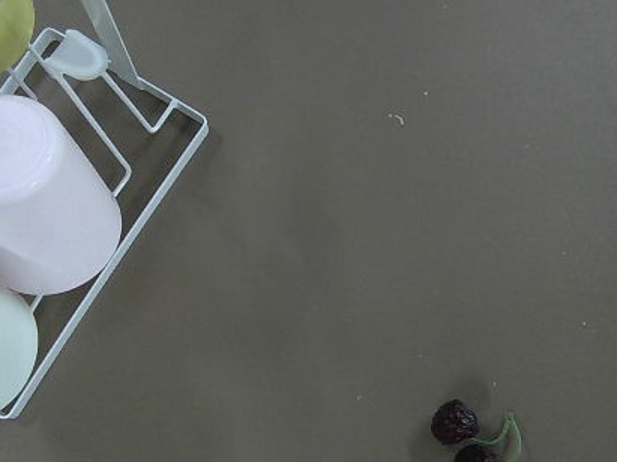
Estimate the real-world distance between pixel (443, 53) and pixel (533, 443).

26.1cm

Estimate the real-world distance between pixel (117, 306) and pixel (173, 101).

14.0cm

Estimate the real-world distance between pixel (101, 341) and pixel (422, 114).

25.7cm

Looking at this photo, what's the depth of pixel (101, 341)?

42.6cm

